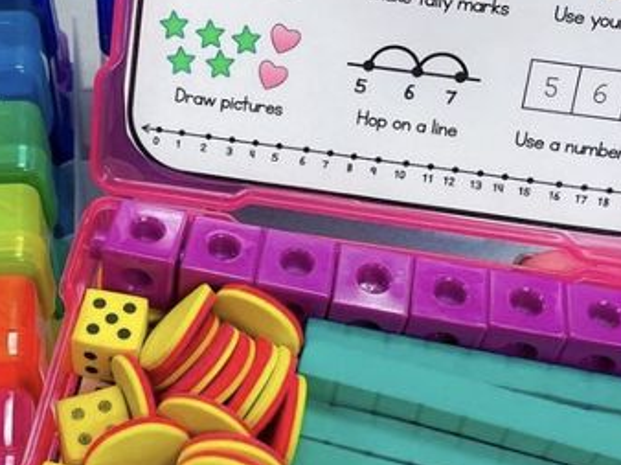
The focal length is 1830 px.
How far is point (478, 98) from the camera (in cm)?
46.1
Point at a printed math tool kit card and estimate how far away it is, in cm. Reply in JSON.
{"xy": [443, 0], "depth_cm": 45.0}
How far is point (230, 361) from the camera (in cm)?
45.0
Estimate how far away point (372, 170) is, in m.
0.473
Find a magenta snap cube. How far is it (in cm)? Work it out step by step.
Pixel: (144, 250)
Edge pixels: (140, 294), (147, 204)
Size in the image = √((147 - 140)² + (294 - 204)²) = 90 px
Real size ≈ 2.3 cm
Distance from the camera = focal length × real size / size in the image = 1830 × 2.3 / 90 = 46.8 cm
